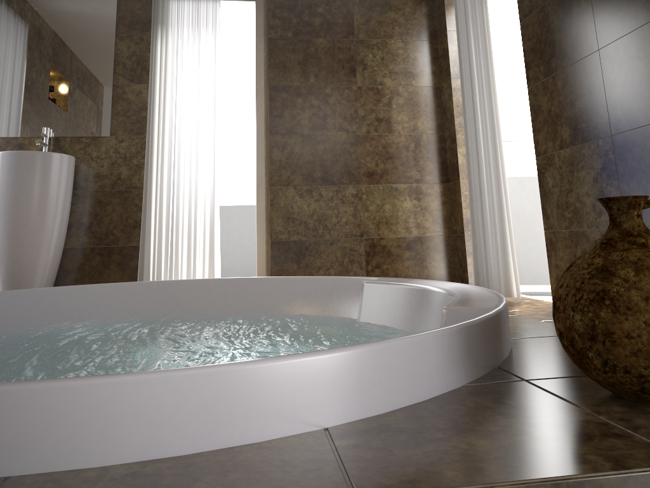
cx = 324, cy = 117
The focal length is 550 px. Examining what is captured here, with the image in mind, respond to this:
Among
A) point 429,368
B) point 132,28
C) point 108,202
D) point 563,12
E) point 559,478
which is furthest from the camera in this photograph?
point 132,28

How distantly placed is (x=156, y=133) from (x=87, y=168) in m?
0.49

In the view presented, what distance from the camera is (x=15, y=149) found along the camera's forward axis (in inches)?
139

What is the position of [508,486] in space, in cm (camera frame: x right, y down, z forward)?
(17, 34, 50)

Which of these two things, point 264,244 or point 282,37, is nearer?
point 264,244

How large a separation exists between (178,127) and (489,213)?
206 centimetres

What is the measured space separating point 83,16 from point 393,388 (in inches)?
145

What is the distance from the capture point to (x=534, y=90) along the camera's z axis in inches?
108

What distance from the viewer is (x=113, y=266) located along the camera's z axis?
3.46m

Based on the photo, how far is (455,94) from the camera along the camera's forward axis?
383 centimetres

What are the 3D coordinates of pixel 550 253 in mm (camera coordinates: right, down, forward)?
(1069, 646, 2607)

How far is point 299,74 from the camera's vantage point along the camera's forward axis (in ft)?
12.9

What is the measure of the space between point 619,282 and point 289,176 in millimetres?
3105

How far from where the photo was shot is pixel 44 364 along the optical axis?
1275 millimetres

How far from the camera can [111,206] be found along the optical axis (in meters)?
3.54

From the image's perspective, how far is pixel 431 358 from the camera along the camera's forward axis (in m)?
0.79

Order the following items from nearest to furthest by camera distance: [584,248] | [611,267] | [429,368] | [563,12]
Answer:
[611,267] → [429,368] → [584,248] → [563,12]

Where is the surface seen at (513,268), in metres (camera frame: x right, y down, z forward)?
(0.99, 0.79, 2.88)

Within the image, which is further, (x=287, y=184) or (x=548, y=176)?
(x=287, y=184)

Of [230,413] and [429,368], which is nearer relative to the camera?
[230,413]

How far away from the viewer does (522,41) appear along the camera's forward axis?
286 centimetres

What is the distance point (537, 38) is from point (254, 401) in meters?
2.48

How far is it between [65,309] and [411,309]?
127cm
